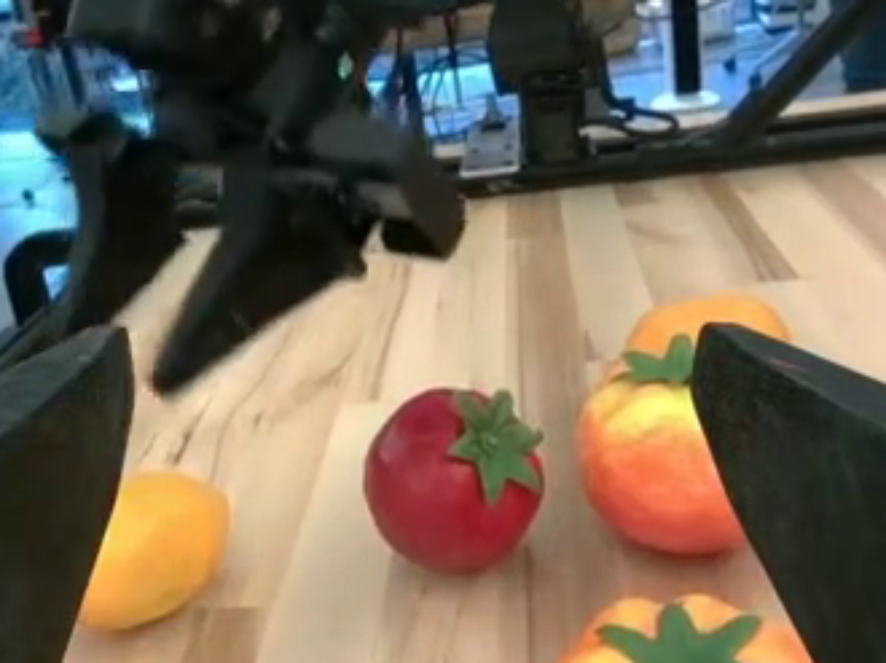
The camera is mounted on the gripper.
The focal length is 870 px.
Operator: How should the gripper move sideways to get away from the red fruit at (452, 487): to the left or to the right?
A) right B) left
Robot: B
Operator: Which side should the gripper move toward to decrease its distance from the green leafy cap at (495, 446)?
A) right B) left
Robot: A
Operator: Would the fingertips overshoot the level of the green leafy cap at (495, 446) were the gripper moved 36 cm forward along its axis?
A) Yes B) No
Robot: A
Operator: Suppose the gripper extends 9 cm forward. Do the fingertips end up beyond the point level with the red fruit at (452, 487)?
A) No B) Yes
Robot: A
